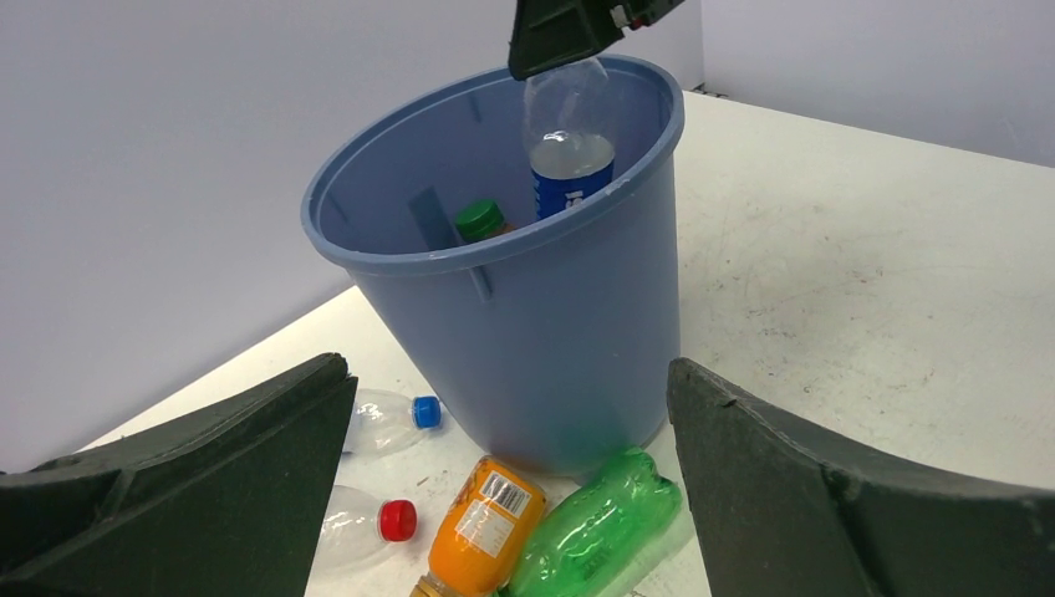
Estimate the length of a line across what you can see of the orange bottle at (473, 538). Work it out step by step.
Actual span ~ 6.0 cm
Edges: (443, 522), (516, 563)
Span in pixels = sqrt((516 - 443)**2 + (563 - 522)**2) = 84 px
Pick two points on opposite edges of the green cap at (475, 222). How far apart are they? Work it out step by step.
Actual span ~ 4.0 cm
Edges: (459, 232), (500, 208)
Span in pixels = sqrt((500 - 459)**2 + (232 - 208)**2) = 48 px
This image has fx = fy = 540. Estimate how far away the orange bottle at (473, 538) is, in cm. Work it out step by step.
Distance = focal length * actual span / span in pixels = 540 * 6.0 / 84 = 38.6 cm
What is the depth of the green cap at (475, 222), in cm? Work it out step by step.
Distance = focal length * actual span / span in pixels = 540 * 4.0 / 48 = 45.0 cm
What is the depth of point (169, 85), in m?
0.549
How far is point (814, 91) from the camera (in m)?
0.799
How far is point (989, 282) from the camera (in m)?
0.485
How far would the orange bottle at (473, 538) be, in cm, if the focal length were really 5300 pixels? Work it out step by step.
Distance = focal length * actual span / span in pixels = 5300 * 6.0 / 84 = 378.6 cm
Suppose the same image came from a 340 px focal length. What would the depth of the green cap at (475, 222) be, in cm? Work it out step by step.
Distance = focal length * actual span / span in pixels = 340 * 4.0 / 48 = 28.3 cm
